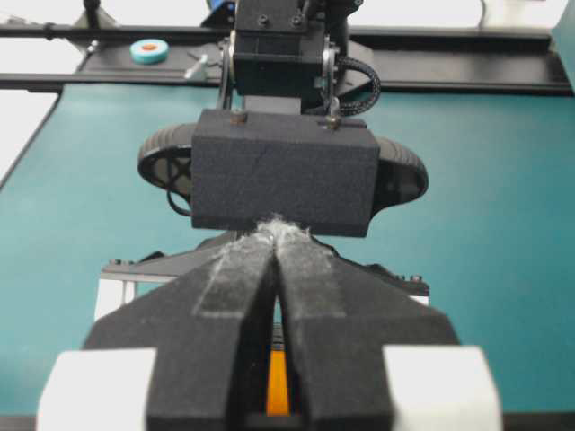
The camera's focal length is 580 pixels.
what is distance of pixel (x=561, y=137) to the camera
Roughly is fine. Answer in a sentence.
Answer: It's about 0.68 m away.
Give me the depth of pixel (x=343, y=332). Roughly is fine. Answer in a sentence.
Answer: I'd estimate 0.06 m.
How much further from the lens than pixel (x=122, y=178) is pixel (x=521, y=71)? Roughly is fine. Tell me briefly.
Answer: Roughly 0.19 m.
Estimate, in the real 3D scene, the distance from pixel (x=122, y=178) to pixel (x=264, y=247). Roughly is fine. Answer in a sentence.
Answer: I'd say 0.54 m.
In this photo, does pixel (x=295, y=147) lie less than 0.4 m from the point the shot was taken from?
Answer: Yes.
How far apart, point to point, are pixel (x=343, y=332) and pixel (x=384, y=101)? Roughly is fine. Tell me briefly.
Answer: About 0.72 m, straight-line.
